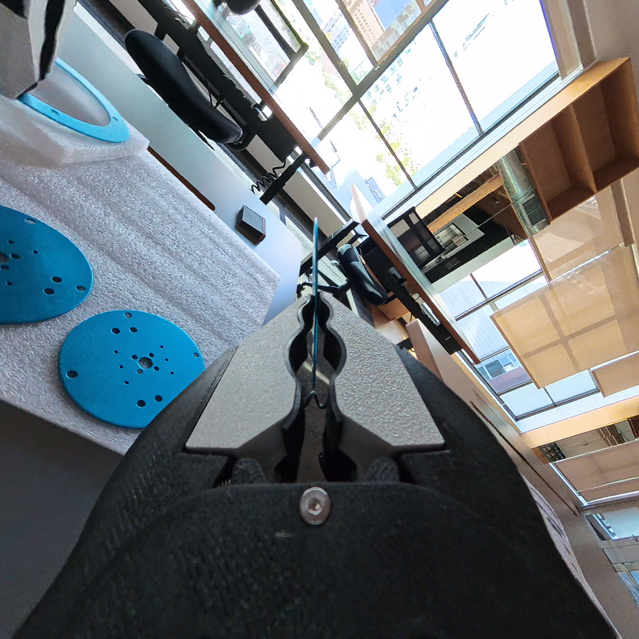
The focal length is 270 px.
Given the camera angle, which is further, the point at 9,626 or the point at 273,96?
the point at 273,96

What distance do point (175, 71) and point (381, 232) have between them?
1203 mm

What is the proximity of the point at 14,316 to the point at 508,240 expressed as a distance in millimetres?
3644

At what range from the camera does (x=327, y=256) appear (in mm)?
3169

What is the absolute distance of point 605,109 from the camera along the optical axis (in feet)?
8.074

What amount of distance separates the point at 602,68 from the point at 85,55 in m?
3.627

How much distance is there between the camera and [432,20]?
93.48 inches

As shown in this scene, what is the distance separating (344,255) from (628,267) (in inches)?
165.89

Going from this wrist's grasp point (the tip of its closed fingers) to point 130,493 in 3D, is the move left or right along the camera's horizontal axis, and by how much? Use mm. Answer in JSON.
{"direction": "left", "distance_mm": 38}

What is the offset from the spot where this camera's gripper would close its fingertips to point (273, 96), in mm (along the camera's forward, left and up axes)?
(838, 170, 813)

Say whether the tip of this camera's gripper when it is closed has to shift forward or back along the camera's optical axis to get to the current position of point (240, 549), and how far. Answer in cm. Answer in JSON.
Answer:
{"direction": "back", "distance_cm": 10.8}

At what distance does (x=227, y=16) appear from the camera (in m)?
1.356

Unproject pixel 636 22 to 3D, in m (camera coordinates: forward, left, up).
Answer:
(2.142, -2.533, 2.376)

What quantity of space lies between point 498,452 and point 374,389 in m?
0.032

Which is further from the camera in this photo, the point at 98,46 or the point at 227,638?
the point at 98,46

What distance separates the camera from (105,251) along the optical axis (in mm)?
194

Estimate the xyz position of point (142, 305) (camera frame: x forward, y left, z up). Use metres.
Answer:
(0.193, 0.127, 0.010)

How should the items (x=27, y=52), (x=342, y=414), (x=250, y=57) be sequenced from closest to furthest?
(x=342, y=414), (x=27, y=52), (x=250, y=57)

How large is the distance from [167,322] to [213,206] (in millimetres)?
223

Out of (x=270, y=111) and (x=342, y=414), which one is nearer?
(x=342, y=414)

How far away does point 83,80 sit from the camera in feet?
0.838

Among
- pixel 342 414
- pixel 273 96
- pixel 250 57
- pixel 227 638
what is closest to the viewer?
pixel 227 638

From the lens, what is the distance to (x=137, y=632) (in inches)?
1.46

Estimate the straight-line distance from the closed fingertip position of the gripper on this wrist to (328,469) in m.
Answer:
0.198

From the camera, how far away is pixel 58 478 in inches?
4.64

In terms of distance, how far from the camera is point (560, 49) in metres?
2.303

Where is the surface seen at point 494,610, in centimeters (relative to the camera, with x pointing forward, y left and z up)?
(3.9, -2.5, -4.2)
